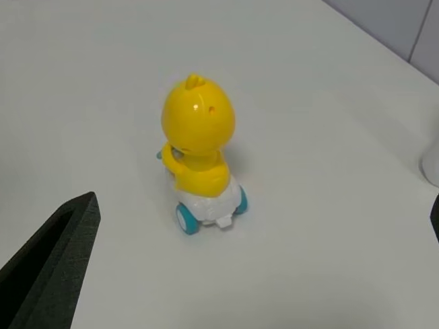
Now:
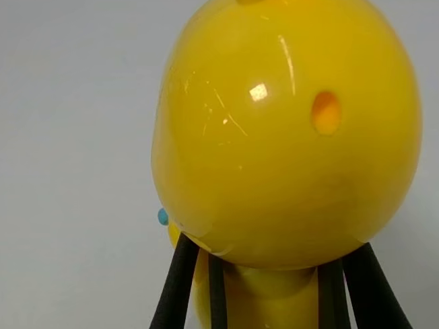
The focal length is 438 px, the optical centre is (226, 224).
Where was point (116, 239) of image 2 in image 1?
[141, 157]
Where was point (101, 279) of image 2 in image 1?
[140, 173]
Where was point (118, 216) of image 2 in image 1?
[139, 148]
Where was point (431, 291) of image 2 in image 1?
[280, 162]
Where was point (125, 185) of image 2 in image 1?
[137, 135]
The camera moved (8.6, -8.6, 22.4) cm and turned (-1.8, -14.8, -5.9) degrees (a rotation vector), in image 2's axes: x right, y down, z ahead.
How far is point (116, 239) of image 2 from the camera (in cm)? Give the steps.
In image 1: (141, 157)
Lens distortion: small
With the camera's turn undone = (141, 157) rotated by (1.8, 14.8, 5.9) degrees = (263, 141)
Disparity in x = 263 - 116 = 147 px
Pixels from centre = 263 - 226 = 37 px
Depth = (focal length * move right - pixels from centre * move ahead) / disparity = (438 * 8.6 - 37 * 22.4) / 147 = (3766.8 - 828.8) / 147 = 2938 / 147 = 20.0 cm
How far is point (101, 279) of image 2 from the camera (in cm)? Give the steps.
In image 1: (140, 173)
Lens distortion: small
With the camera's turn undone = (140, 173) rotated by (1.8, 14.8, 5.9) degrees = (260, 157)
Disparity in x = 260 - 101 = 159 px
Pixels from centre = 260 - 226 = 34 px
Depth = (focal length * move right - pixels from centre * move ahead) / disparity = (438 * 8.6 - 34 * 22.4) / 159 = (3766.8 - 761.6) / 159 = 3005.2 / 159 = 18.9 cm
